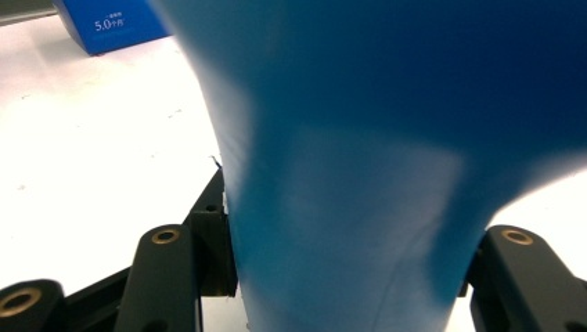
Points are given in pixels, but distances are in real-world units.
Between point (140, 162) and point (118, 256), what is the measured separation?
0.272 feet

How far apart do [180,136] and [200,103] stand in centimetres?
5.7

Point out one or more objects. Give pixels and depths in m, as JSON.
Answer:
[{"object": "blue bottle", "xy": [360, 208], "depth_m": 0.054}]

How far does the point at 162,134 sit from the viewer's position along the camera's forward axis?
257 millimetres

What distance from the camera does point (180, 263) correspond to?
63mm

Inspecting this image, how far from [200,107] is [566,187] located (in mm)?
312

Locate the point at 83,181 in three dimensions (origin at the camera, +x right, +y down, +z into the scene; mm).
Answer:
(-150, 12, 213)

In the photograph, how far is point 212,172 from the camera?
225 mm

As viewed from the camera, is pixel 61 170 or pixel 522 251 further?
pixel 61 170

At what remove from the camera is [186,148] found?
24.4cm

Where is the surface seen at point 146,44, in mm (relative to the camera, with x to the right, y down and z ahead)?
(-203, -166, 413)

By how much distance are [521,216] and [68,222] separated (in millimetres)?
294

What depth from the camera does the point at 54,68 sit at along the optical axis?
0.351 meters

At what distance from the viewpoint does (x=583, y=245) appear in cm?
18.4

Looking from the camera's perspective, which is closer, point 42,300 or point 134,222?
point 42,300

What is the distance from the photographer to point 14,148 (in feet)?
0.781

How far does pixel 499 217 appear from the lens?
0.199 m

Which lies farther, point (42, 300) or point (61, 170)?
point (61, 170)
